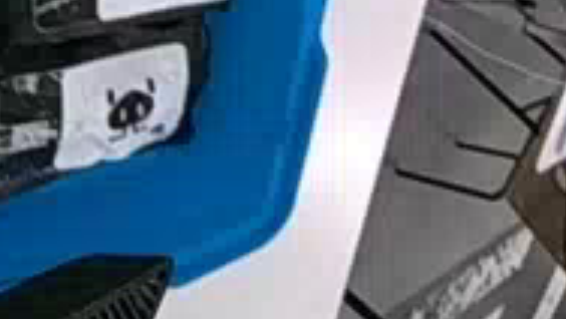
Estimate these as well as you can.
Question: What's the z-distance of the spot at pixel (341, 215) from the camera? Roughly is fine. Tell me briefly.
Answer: Roughly 0.6 meters from the viewpoint.

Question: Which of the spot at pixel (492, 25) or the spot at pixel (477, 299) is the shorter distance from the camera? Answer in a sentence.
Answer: I'd say the spot at pixel (492, 25).

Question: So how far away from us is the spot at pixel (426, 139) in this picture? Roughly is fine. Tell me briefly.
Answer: About 2.3 meters from the camera.

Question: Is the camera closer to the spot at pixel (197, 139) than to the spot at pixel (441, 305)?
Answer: yes

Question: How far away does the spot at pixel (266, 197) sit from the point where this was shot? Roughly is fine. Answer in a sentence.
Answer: Its depth is about 0.4 meters.

